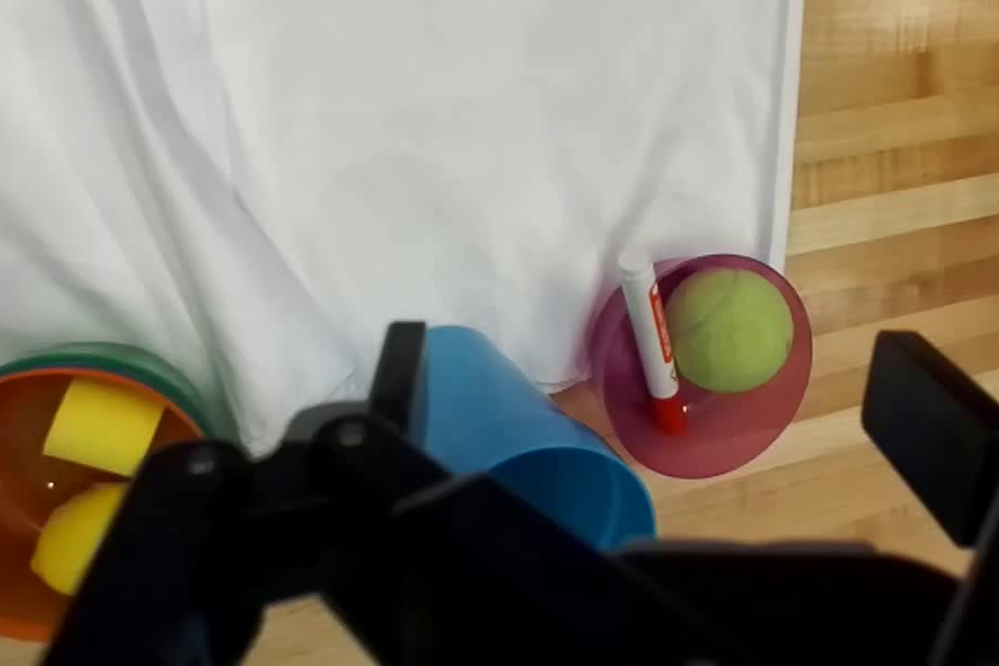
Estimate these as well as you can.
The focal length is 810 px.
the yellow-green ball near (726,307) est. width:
6.3 cm
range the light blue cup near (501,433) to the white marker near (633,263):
13.8 cm
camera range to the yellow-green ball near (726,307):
40.9 cm
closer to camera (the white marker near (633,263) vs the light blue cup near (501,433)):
The light blue cup
